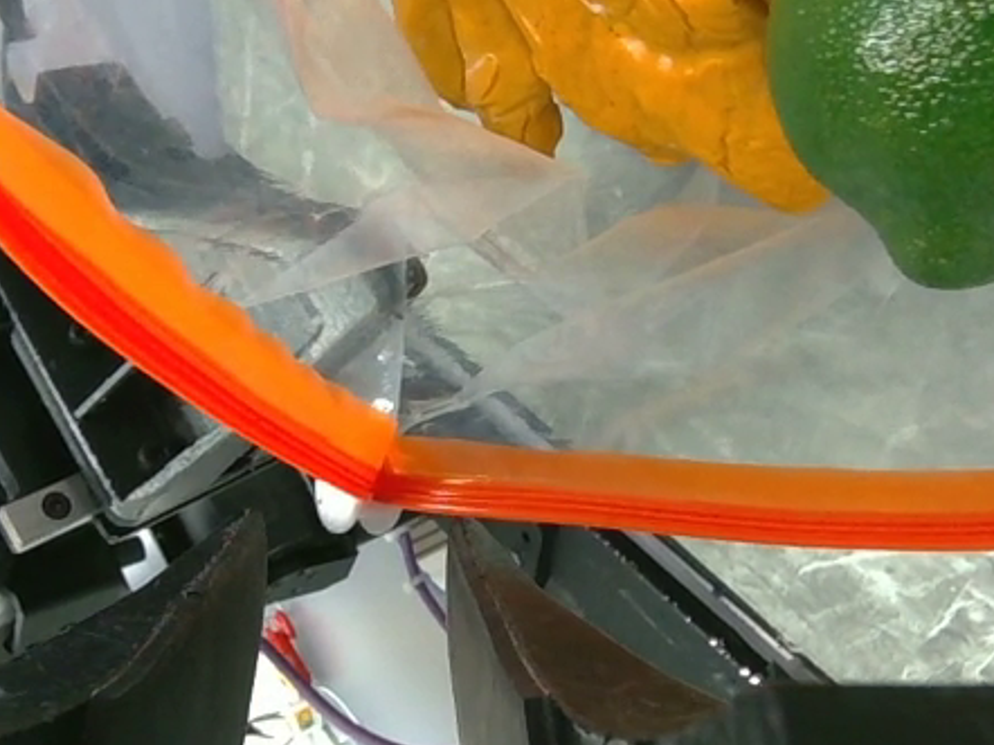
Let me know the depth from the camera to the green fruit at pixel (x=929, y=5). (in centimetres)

9

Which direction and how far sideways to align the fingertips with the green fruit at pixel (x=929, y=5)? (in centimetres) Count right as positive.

6

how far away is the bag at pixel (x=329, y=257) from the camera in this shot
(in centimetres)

14

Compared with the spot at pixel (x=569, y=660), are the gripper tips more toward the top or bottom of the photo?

top

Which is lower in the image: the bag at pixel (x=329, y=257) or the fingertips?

the fingertips

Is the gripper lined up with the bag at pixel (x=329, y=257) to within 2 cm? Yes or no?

no

